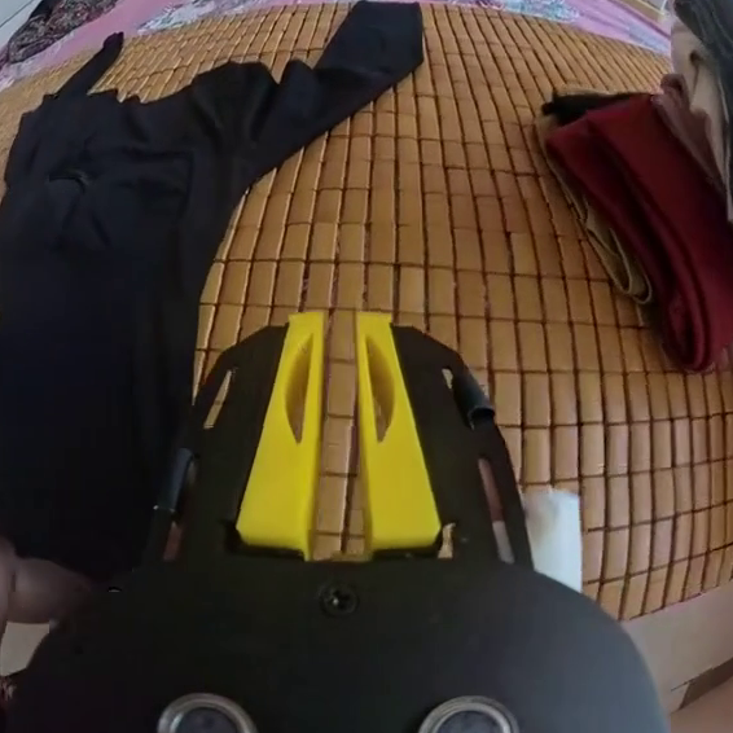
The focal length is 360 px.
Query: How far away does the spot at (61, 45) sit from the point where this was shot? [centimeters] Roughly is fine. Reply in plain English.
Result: The spot at (61, 45) is at a depth of 71 centimeters.
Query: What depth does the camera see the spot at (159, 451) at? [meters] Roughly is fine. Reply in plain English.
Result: Relative to the camera, the spot at (159, 451) sits at a depth of 0.37 meters.
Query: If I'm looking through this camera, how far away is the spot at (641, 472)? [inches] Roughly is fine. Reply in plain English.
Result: The distance between the lens and the spot at (641, 472) is 14 inches.
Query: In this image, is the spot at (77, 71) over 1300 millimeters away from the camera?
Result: No.
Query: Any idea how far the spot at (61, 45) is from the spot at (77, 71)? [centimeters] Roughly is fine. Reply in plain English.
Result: Taking depth into account, the spot at (61, 45) and the spot at (77, 71) are 55 centimeters apart.
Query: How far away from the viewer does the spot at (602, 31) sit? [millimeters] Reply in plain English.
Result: The spot at (602, 31) lies at roughly 625 millimeters from the camera.
